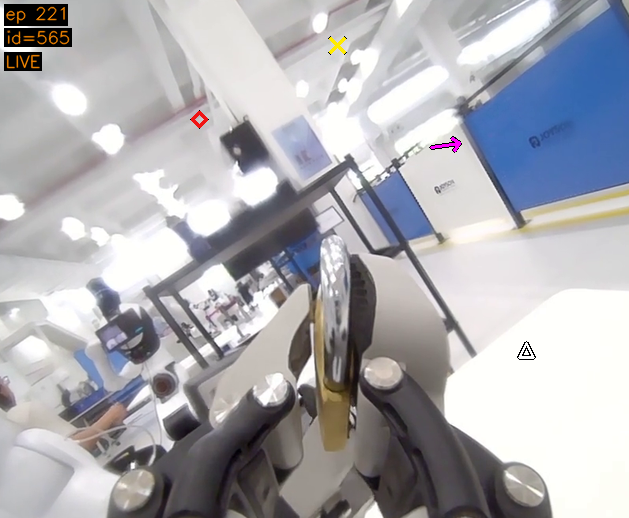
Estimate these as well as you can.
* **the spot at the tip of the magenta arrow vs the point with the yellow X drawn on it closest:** The spot at the tip of the magenta arrow
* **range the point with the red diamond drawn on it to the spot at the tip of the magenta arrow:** 375 centimeters
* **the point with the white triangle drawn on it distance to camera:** 55 centimeters
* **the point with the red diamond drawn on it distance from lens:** 560 centimeters
